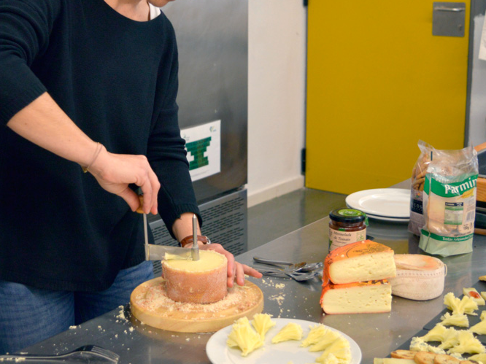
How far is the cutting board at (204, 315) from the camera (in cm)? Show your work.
Opposite edges: (129, 301), (263, 308)
Physical span ≈ 23.7 cm
Span in the image = √((263 - 129)² + (308 - 301)²) = 134 px
Focal length ≈ 760 px
Distance from the camera = focal length × physical span / span in the image = 760 × 23.7 / 134 = 134.4 cm
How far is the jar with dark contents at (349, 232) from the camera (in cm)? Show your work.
Opposite edges: (342, 208), (342, 246)
Physical span ≈ 7.6 cm
Span in the image = 246 - 208 = 38 px
Distance from the camera = focal length × physical span / span in the image = 760 × 7.6 / 38 = 152.0 cm
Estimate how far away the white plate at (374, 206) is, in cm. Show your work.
Opposite edges: (345, 202), (410, 204)
Physical span ≈ 16.3 cm
Span in the image = √((410 - 345)² + (204 - 202)²) = 65 px
Distance from the camera = focal length × physical span / span in the image = 760 × 16.3 / 65 = 190.6 cm
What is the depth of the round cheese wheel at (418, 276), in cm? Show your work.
Opposite edges: (389, 279), (444, 279)
Physical span ≈ 10.1 cm
Span in the image = 444 - 389 = 55 px
Distance from the camera = focal length × physical span / span in the image = 760 × 10.1 / 55 = 139.6 cm
